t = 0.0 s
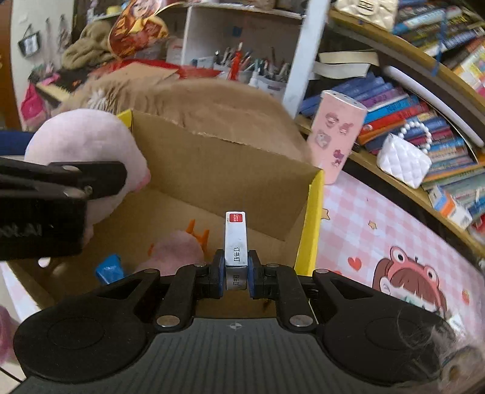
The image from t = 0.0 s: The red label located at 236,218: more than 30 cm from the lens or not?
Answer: nope
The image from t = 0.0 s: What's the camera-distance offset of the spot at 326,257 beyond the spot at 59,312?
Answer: approx. 23.2 cm
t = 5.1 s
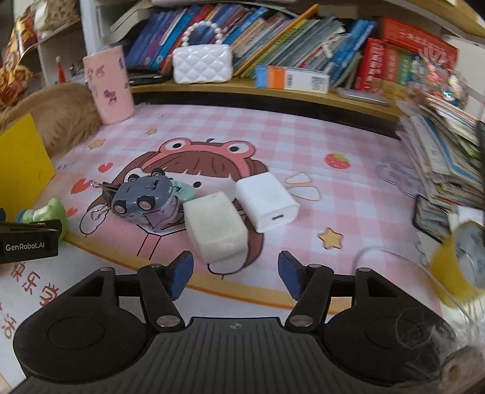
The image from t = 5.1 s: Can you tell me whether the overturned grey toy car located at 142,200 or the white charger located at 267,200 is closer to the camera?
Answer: the overturned grey toy car
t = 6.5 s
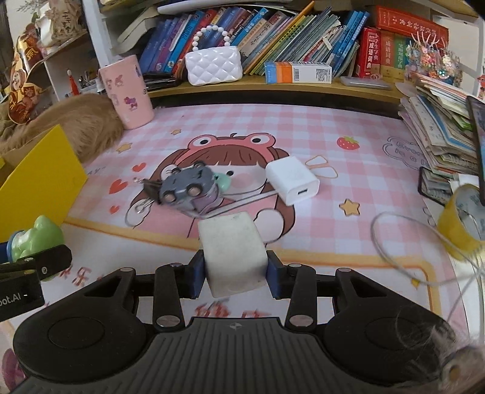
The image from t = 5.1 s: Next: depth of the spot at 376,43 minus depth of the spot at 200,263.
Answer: approx. 12.2 cm
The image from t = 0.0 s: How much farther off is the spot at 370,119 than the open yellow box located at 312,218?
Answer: approx. 27.6 cm
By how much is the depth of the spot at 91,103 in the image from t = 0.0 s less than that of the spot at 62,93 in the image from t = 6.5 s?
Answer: 35.4 cm
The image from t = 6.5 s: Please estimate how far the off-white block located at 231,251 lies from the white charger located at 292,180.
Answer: approx. 13.6 cm
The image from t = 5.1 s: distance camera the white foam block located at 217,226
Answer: approx. 17.9 cm
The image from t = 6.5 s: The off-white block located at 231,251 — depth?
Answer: approx. 12.8 cm
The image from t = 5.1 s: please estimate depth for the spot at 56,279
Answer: approx. 16.3 cm
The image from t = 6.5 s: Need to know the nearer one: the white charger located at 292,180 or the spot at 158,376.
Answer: the spot at 158,376
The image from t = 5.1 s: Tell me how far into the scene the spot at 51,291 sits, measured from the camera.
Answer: approx. 15.3 cm
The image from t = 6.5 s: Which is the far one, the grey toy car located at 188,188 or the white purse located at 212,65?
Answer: the white purse
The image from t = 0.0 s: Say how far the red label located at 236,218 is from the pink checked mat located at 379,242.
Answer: approx. 29.8 cm
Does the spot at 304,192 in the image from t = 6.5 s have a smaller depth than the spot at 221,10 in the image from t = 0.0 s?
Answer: yep
